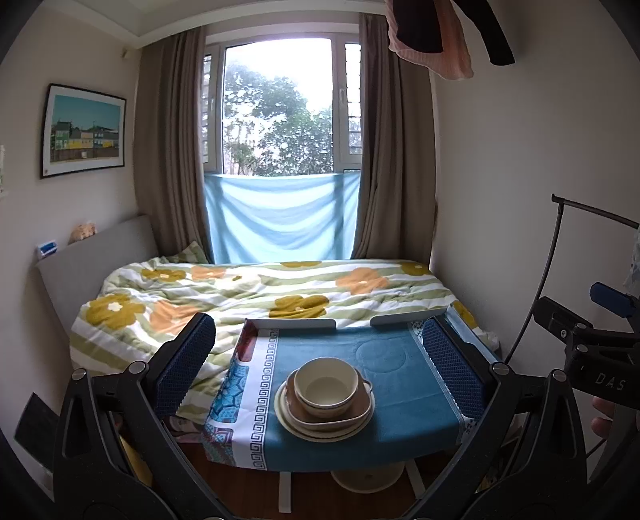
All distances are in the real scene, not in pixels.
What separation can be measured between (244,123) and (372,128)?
94.8 centimetres

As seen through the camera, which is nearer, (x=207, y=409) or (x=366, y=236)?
(x=207, y=409)

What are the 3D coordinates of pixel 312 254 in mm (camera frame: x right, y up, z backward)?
(-64, -62, -1899)

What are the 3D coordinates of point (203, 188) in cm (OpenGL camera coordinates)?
(-86.4, 43.0, -164.5)

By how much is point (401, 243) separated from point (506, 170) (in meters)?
1.021

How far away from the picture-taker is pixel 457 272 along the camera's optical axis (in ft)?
4.299

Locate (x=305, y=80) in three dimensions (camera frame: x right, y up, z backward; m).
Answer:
(-0.116, 1.269, -1.579)

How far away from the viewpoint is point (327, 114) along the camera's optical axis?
1.671 m

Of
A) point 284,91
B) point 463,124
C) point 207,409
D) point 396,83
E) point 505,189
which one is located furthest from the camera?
point 284,91

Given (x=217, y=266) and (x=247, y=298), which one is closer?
(x=247, y=298)

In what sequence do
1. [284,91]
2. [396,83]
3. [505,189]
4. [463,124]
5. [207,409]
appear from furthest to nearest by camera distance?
[284,91], [396,83], [463,124], [505,189], [207,409]

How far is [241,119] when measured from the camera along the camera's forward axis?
163.7cm

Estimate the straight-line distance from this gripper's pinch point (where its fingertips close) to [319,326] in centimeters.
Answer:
60.2

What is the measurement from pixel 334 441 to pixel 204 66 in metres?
2.288

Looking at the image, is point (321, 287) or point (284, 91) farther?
point (284, 91)

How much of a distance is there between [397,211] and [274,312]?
1.074m

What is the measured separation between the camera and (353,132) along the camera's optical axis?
5.569 ft

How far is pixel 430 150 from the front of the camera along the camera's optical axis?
1499 mm

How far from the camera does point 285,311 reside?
3.531 ft

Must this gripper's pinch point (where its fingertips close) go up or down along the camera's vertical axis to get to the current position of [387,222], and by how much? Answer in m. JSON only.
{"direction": "up", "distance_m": 0.203}

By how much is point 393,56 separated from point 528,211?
4.286 feet

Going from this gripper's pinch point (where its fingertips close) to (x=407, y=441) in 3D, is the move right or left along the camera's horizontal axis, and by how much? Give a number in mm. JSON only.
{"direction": "right", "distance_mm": 158}

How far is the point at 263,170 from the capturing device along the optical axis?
5.774ft

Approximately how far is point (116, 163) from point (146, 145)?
341 mm

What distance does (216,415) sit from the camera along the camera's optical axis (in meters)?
0.382

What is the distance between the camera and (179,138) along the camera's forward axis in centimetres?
143.1

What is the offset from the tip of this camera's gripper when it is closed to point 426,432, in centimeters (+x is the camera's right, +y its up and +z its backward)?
(20.0, -31.7, -20.6)
